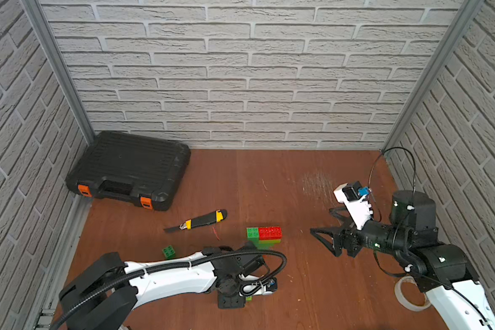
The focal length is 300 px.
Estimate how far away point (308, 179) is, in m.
1.145
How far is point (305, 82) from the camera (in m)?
1.039
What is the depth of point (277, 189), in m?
1.105
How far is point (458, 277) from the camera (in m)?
0.470
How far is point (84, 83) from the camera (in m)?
1.050
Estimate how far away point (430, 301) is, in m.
0.490
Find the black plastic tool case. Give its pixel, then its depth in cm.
(151, 173), 105.7 cm
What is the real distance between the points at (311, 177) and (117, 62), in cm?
78.7
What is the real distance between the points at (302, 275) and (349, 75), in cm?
67.2
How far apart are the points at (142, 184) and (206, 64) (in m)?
0.448
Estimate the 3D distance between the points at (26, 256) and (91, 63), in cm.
61.7
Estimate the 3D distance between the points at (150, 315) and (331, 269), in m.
0.546
